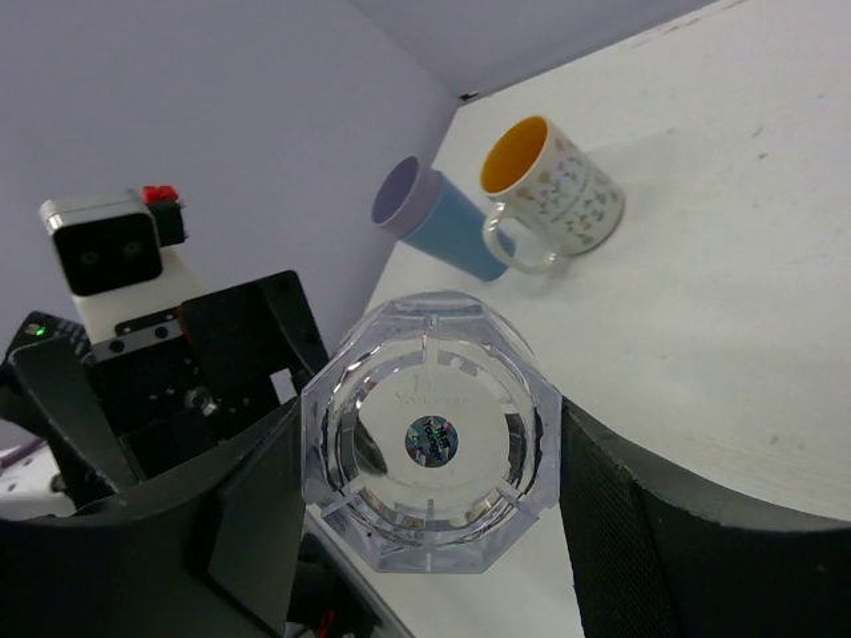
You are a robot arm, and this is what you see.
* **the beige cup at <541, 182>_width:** 5 in
